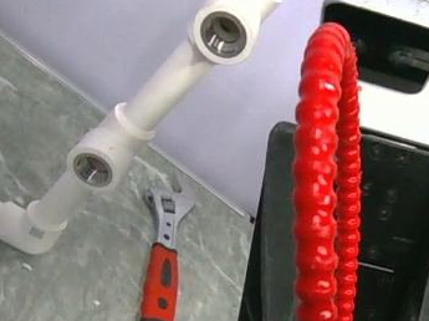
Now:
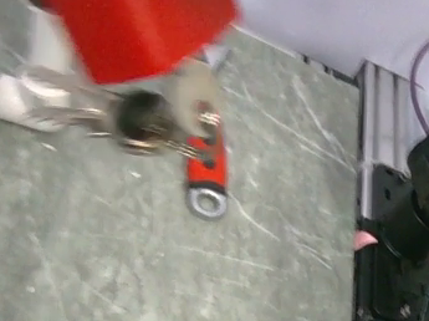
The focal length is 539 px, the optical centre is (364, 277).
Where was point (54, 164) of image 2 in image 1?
[28, 283]
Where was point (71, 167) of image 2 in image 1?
[43, 287]
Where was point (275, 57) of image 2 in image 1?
[228, 215]
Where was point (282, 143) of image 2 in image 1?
[223, 293]
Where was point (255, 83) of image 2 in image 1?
[209, 236]
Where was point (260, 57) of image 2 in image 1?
[217, 214]
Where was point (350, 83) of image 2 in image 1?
hidden
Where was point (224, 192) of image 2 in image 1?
out of view
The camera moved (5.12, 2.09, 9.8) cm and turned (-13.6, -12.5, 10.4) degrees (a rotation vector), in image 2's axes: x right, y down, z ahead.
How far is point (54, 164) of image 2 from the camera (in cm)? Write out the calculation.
In image 1: (28, 283)
Lens distortion: small
Without the rotation = (28, 283) rotated by (13.6, 12.5, -10.4) degrees = (165, 205)
Shift in x = 165 - 54 = 111 px
Pixels from centre = 165 - 364 = -199 px
Depth = (focal length · move right - pixels from centre · move ahead) / shift = (539 · 5.12 - (-199) · 9.8) / 111 = (2759.68 - (-1950.2)) / 111 = 4709.88 / 111 = 42.4 cm
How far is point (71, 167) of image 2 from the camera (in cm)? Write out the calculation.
In image 1: (43, 287)
Lens distortion: small
Without the rotation = (43, 287) rotated by (13.6, 12.5, -10.4) degrees = (178, 206)
Shift in x = 178 - 71 = 107 px
Pixels from centre = 178 - 364 = -186 px
Depth = (focal length · move right - pixels from centre · move ahead) / shift = (539 · 5.12 - (-186) · 9.8) / 107 = (2759.68 - (-1822.8)) / 107 = 4582.48 / 107 = 42.8 cm
